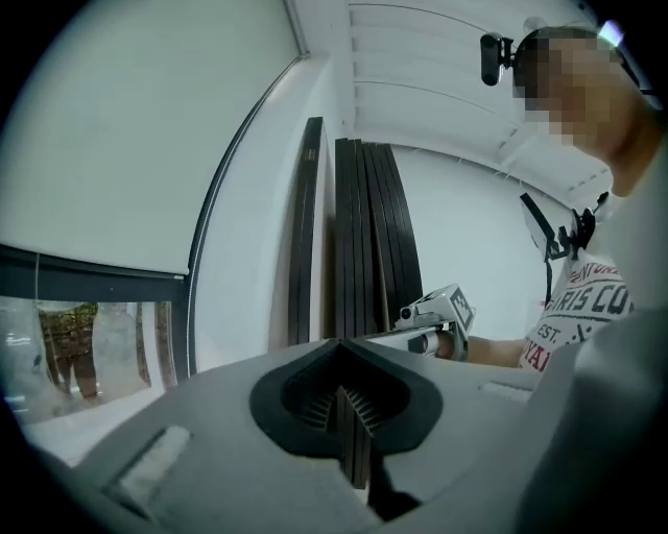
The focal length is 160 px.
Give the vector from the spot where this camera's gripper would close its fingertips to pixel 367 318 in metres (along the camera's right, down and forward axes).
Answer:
(0.096, 0.119, 0.366)

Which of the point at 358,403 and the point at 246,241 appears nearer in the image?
the point at 358,403

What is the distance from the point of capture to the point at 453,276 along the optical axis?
1.23m

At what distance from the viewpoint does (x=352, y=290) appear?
48.8cm

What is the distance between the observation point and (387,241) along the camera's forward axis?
19.73 inches

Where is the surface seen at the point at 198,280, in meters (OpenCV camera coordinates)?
(-0.434, 0.051, 0.409)

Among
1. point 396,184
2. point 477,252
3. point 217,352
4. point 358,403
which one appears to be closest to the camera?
point 358,403

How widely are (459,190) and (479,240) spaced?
57.4 cm

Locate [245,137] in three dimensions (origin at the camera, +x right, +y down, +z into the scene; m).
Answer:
(-0.348, -0.496, 0.465)

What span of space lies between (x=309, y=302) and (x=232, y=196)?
0.42 m

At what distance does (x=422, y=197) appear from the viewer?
4.495 ft

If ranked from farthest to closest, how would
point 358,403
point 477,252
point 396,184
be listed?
point 477,252 → point 396,184 → point 358,403

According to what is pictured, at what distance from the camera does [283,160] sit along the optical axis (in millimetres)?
421

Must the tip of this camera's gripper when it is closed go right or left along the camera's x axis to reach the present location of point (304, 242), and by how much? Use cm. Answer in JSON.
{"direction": "left", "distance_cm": 9.2}

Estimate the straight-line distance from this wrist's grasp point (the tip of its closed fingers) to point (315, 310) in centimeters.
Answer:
33.4

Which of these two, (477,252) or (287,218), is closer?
(287,218)

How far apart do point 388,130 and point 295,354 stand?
2078 millimetres

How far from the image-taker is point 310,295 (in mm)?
402

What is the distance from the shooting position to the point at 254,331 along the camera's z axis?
37.0 cm

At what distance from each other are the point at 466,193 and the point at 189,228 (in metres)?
2.17

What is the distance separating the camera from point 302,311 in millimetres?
398

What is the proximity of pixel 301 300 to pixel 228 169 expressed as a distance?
51.9 cm

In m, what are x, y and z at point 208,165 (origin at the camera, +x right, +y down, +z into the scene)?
(-0.390, -0.305, 0.358)

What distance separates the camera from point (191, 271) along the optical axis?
386 millimetres

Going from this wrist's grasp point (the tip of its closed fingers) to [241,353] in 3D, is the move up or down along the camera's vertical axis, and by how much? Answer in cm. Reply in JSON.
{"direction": "down", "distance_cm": 19.4}

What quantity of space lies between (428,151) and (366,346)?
2.19 meters

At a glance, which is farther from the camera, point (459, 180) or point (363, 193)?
point (459, 180)
